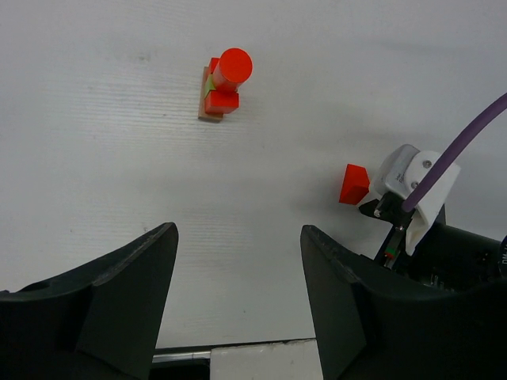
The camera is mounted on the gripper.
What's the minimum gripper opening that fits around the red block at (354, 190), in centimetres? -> Approximately 3.0 cm.
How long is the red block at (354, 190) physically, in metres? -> 0.046 m or so.
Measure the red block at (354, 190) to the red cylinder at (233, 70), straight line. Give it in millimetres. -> My estimate is 217 mm.
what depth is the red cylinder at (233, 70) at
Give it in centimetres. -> The red cylinder at (233, 70) sits about 21.7 cm away.
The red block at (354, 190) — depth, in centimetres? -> The camera is 36.5 cm from the red block at (354, 190).
